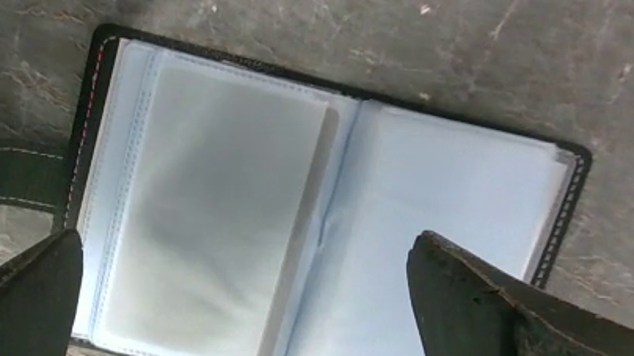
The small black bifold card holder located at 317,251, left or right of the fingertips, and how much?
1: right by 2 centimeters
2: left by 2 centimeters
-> 1: right by 2 centimeters
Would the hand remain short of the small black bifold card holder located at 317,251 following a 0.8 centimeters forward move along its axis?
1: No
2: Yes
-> 2: Yes
